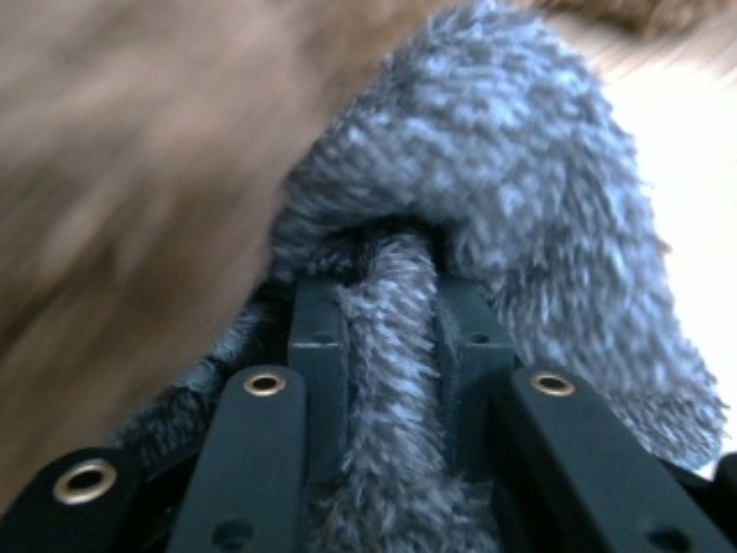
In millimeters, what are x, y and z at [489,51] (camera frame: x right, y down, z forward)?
(24, -44, 100)

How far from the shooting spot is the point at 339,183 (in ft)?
0.312

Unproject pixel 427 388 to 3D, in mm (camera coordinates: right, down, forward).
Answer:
(10, 18, 84)

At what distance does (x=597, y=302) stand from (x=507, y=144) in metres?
0.034

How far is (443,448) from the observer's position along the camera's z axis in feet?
0.264

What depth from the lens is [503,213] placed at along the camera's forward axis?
9.5cm

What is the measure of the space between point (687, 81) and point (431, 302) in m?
0.158

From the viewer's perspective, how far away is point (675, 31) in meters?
0.195

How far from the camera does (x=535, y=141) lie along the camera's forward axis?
0.096 meters

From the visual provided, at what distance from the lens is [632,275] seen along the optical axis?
9.5 centimetres

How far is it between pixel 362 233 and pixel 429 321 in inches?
1.01

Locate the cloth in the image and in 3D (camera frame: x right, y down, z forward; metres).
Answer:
(507,208), at (0.026, -0.013, 0.095)

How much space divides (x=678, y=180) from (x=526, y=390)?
134 mm

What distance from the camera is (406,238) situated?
0.322 feet

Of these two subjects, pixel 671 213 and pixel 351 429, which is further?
pixel 671 213

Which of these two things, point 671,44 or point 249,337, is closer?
point 249,337

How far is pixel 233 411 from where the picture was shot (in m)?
0.065
